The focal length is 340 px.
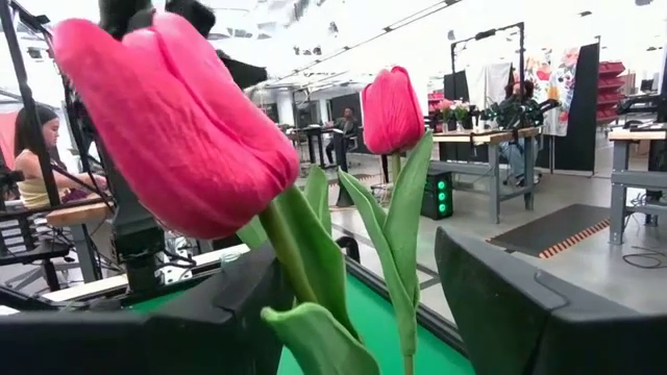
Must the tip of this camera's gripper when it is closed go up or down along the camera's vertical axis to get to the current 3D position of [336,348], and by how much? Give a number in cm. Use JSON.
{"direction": "down", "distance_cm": 2.3}

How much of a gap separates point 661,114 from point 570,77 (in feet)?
6.97

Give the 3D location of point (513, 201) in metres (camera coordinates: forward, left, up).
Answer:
(3.664, -1.974, -0.178)

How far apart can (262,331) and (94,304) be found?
2.264ft

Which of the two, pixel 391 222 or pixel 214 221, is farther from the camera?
pixel 391 222

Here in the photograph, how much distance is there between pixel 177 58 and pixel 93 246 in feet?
6.80

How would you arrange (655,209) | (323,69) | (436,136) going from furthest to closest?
(323,69)
(436,136)
(655,209)

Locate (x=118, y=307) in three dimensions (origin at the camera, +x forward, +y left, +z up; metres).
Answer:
(0.617, 0.393, -0.226)

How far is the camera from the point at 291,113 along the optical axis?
218.28 inches

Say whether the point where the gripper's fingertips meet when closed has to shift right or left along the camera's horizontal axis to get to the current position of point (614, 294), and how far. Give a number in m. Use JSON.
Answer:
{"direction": "right", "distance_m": 1.574}

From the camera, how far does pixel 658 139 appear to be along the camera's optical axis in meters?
2.05

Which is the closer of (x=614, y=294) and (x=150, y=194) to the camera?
(x=150, y=194)

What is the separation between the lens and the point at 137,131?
0.07 m

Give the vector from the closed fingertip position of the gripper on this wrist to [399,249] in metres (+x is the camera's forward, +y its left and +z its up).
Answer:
(0.056, -0.023, -0.013)

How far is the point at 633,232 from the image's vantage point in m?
2.58

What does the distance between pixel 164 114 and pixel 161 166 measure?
0.01 metres

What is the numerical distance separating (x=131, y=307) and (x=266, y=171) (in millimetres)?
684

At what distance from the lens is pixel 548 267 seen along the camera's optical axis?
2.25 meters

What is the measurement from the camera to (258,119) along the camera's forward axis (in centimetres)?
8.3

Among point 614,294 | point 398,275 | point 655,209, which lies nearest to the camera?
point 398,275

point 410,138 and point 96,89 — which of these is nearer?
point 96,89

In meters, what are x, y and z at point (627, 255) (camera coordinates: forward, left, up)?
(2.266, -2.001, -0.477)

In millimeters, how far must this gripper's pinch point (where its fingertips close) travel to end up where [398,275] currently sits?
63

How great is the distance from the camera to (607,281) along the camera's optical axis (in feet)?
6.56

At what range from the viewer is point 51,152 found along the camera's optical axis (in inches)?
68.68

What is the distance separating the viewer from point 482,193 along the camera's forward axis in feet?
11.53

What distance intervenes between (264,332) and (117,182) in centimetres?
66.9
